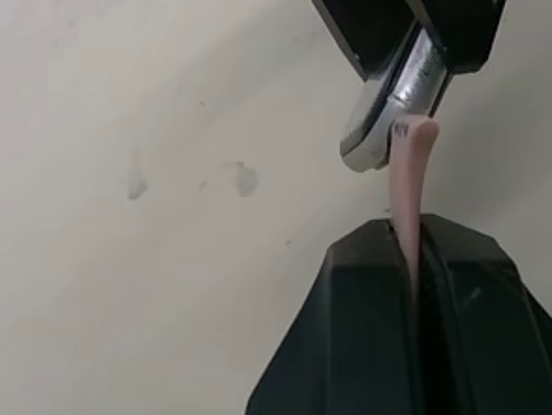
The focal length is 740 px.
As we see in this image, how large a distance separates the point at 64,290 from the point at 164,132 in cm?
7.2

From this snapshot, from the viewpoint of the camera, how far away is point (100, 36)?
39.4 centimetres

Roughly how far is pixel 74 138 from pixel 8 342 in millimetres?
102

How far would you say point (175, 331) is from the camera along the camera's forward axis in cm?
23.7

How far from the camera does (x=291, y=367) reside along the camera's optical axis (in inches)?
2.81

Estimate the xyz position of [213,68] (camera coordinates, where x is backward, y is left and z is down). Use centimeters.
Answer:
(-31.0, 2.6, -5.8)

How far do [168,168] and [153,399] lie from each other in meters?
0.095

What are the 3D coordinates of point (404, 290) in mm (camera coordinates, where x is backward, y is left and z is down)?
(-74, -13, 8)

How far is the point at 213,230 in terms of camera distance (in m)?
0.253

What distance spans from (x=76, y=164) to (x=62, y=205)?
0.074 feet

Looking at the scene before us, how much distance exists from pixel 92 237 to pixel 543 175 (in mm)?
175

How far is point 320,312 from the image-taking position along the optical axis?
7.4cm

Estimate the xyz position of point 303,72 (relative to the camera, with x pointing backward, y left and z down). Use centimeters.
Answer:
(-27.3, -1.0, -5.0)

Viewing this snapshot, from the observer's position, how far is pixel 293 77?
0.274 m

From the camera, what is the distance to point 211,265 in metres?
0.244

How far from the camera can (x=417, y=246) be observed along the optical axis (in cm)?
8.5

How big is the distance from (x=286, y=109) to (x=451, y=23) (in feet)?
0.546

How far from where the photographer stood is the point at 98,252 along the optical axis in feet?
0.931
